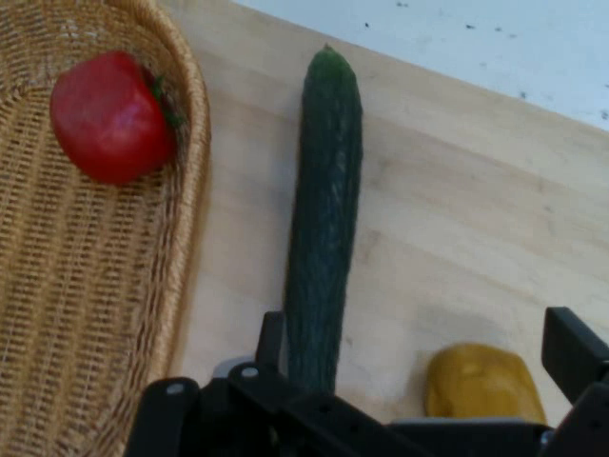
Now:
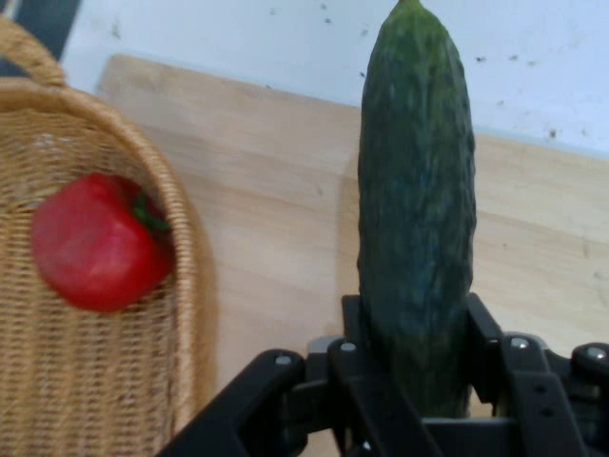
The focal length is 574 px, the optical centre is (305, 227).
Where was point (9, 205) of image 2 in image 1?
[22, 88]
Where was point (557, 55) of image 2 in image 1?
[535, 32]
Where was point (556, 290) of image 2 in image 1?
[512, 217]
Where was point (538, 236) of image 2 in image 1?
[502, 172]
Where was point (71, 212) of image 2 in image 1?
[97, 77]
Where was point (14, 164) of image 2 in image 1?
[36, 49]
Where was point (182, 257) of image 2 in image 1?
[196, 124]
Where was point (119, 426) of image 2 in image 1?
[100, 295]
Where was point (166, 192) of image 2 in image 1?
[188, 70]
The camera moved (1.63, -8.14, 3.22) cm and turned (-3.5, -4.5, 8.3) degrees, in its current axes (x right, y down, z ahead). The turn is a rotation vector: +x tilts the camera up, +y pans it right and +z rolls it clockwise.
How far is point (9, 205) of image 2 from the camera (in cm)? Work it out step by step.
Match in image 1: (22, 88)
Lens distortion: small
Without the rotation = (22, 88) rotated by (3.5, 4.5, -8.3) degrees = (53, 95)
Parallax in y = 95 - 205 = -110 px
Pixels from centre = 95 - 227 = -132 px
Depth = (focal length * move down - pixels from centre * move ahead) / parallax = (574 * (-8.14) - (-132) * 3.22) / (-110) = (-4672.36 - (-425.04)) / (-110) = -4247.32 / (-110) = 38.6 cm
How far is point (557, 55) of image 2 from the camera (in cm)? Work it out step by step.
Match in image 1: (535, 32)
Lens distortion: small
Without the rotation = (535, 32) rotated by (3.5, 4.5, -8.3) degrees = (560, -52)
Parallax in y = -52 - 55 = -107 px
Pixels from centre = -52 - 227 = -279 px
Depth = (focal length * move down - pixels from centre * move ahead) / parallax = (574 * (-8.14) - (-279) * 3.22) / (-107) = (-4672.36 - (-898.38)) / (-107) = -3773.98 / (-107) = 35.3 cm
